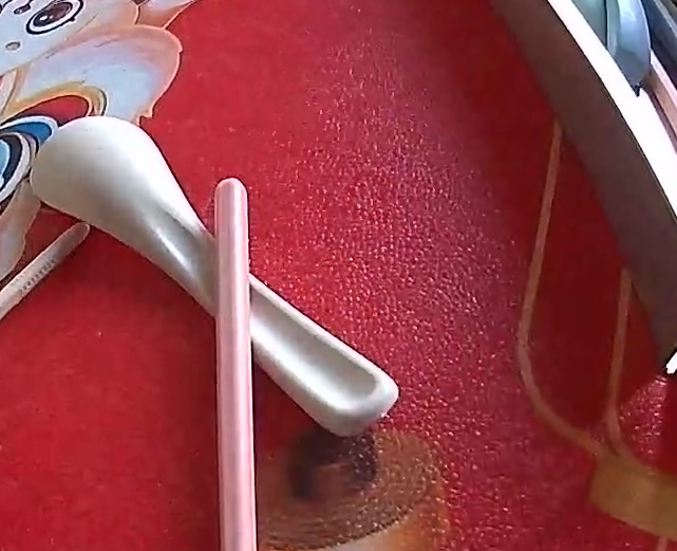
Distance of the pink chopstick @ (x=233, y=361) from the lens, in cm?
14.1 cm

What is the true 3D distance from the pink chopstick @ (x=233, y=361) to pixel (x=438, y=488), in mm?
53 mm

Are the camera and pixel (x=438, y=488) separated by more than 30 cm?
No

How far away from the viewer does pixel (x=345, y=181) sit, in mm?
186 mm

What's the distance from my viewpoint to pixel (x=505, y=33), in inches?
8.9 in

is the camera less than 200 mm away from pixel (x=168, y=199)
Yes

